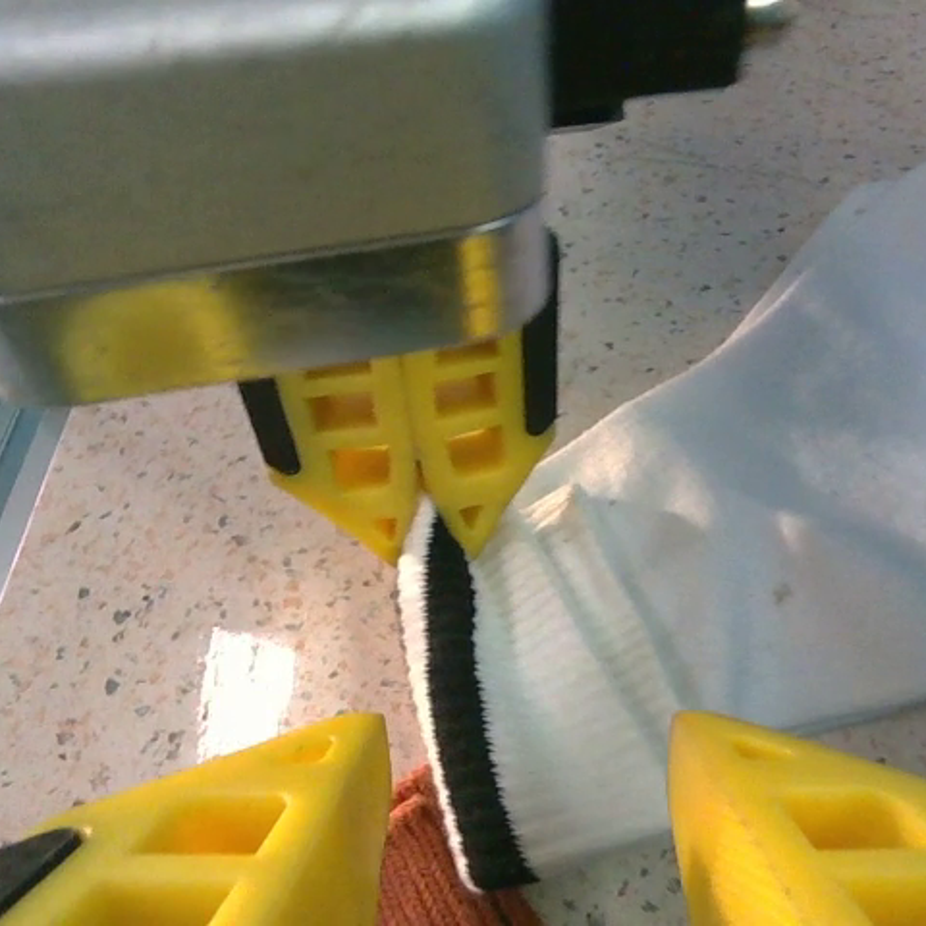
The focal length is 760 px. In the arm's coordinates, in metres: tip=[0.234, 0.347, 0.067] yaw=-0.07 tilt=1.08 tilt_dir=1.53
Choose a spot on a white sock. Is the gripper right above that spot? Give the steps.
White sock: at (768, 544)
Going straight down, the gripper lands at: (536, 809)
Error right in the image ≈ 0.052 m
Error up in the image ≈ 0.058 m
Image right, in the arm's axes = (cos(yaw), sin(yaw)) = (cos(-0.07), sin(-0.07)) = (0.998, -0.070)
Image up, in the arm's axes = (-sin(yaw), cos(yaw)) = (0.070, 0.998)
Move = error right · image right + error up · image up = 0.052 · (0.998, -0.070) + 0.058 · (0.070, 0.998) = (0.056, 0.054) m
Target = tip + move = (0.234, 0.347) + (0.056, 0.054) = (0.290, 0.401) m
Length of the move = √(0.056² + 0.054²) = 0.078 m
Lined up (within 0.02 m)? 0.078 ≥ 0.02, so no
